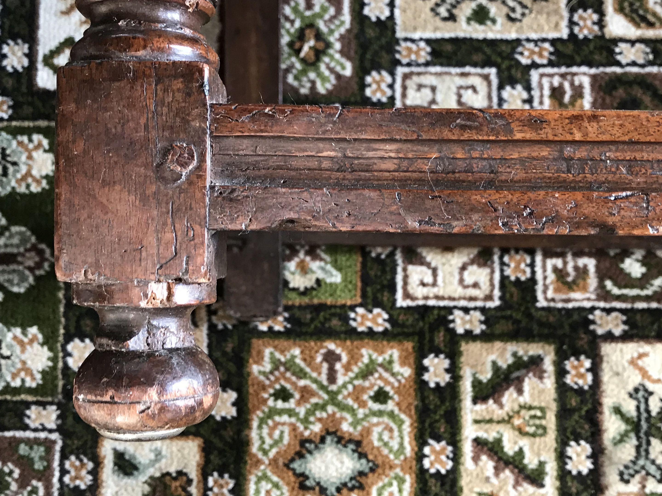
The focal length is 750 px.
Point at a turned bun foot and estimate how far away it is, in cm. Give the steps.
Location: (145, 367)
Edge pixels: (144, 291), (145, 439)
Size in the image = √((145 - 144)² + (439 - 291)²) = 148 px
Physical size ≈ 5.3 cm
Distance from the camera = focal length · physical size / size in the image = 750 · 5.3 / 148 = 26.9 cm
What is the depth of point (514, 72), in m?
0.388
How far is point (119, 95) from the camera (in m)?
0.257
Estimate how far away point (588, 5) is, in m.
0.387
